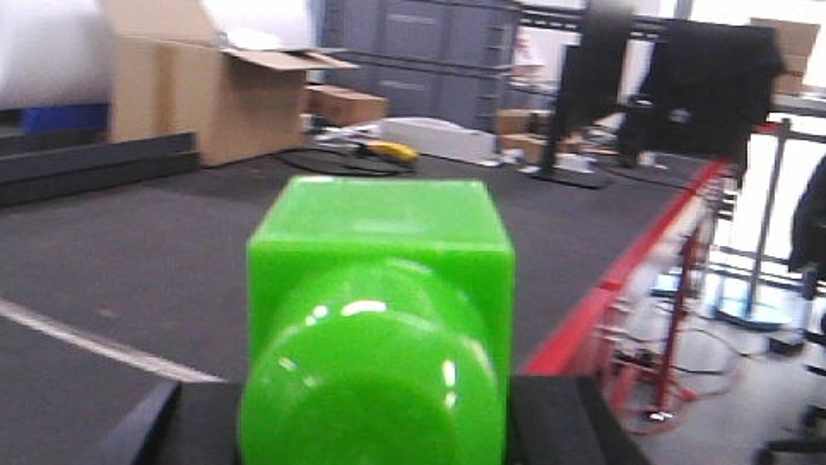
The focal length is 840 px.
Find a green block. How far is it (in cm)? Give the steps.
Location: (377, 318)
Edges: (242, 405), (506, 416)
Size in the image = sqrt((506 - 242)**2 + (416 - 405)**2) = 264 px
True size ~ 3.0 cm
Depth = focal length * true size / size in the image = 840 * 3.0 / 264 = 9.5 cm
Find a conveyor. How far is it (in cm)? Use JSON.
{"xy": [21, 265], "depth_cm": 109.7}
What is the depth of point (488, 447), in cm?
9.4
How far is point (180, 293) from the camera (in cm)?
107.4
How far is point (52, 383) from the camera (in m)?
0.81
